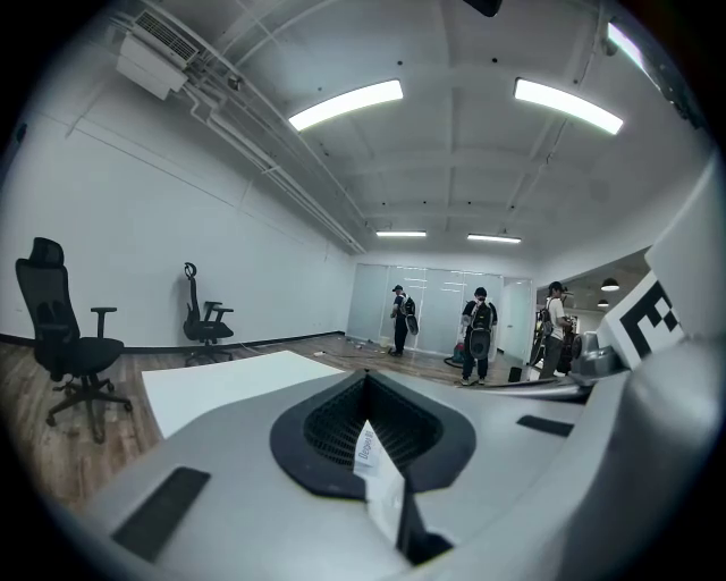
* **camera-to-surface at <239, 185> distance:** 1.95 meters
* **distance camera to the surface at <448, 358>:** 3.68 meters
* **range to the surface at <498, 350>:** 4.35 meters
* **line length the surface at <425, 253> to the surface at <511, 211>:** 2.36 meters
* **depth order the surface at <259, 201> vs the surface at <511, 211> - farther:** the surface at <511, 211>
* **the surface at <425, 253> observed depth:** 4.54 meters
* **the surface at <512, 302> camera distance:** 4.06 meters
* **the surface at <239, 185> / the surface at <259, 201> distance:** 0.40 meters
